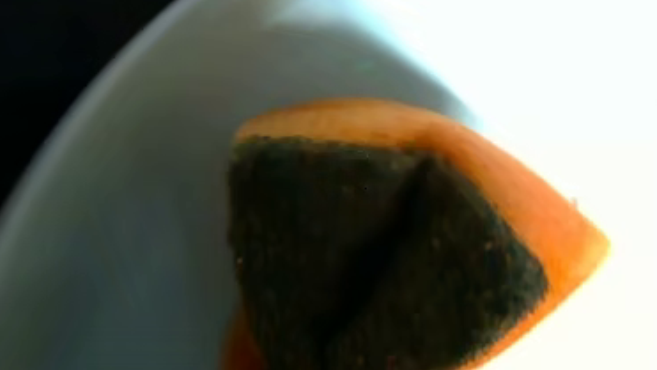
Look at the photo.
What's the length of the vector from the spot at pixel (188, 174) to the plate at (101, 303)? Reply in plain English.
~24 mm
What's the length of the vector from the spot at pixel (626, 250) to the spot at pixel (555, 353)? Reply in plain English.
~30 mm
What's the length of the vector from the spot at pixel (225, 262) to the spot at pixel (101, 282)? Reply in plain English.
~20 mm
What's the length of the vector from the spot at pixel (66, 183) to the spot at pixel (401, 190)? Reply in plain English.
~50 mm
Is the spot at pixel (66, 183) farther from the camera than the spot at pixel (626, 250)? True or false?
False
Is the plate at (101, 303) more distant from the camera than 120 mm? True or false?
False
